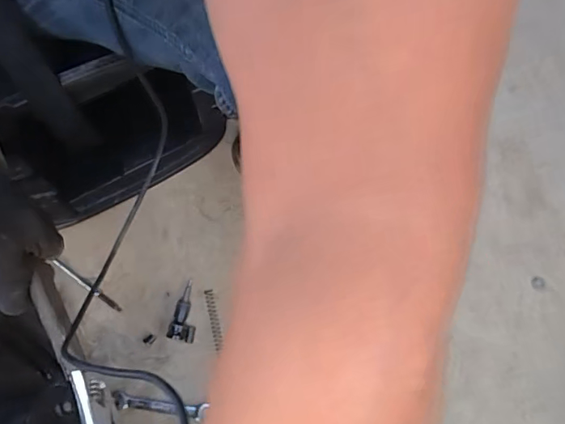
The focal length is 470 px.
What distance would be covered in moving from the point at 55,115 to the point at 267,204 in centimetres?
37.4

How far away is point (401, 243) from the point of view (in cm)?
11.2

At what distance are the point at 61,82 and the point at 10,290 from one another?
0.20 meters

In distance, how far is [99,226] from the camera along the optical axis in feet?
2.09

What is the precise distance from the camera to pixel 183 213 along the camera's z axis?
2.107 feet

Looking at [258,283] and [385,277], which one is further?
[258,283]

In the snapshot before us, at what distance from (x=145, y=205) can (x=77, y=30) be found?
288 mm

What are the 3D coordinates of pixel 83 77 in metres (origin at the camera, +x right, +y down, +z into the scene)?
(-0.182, -0.124, 0.428)

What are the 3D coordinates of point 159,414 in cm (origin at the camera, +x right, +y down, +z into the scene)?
(-15.9, 26.3, 60.6)

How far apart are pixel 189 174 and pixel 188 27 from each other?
0.43 meters

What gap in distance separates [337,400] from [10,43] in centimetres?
39.1

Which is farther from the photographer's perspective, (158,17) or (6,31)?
(6,31)

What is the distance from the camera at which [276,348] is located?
12.6cm

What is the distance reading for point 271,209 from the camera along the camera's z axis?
5.26 inches

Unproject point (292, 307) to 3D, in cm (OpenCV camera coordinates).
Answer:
(0.3, 2.5, 12.2)

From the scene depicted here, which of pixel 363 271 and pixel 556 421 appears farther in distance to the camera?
pixel 556 421

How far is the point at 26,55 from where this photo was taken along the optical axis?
384mm

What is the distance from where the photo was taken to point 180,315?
0.60 metres

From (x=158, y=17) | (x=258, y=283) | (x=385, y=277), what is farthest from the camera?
(x=158, y=17)

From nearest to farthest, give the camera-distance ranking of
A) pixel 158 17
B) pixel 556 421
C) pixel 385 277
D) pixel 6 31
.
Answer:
pixel 385 277 < pixel 158 17 < pixel 6 31 < pixel 556 421

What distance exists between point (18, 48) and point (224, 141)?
305mm

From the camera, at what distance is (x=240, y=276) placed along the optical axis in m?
0.15

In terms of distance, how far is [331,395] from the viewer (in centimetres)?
11.2
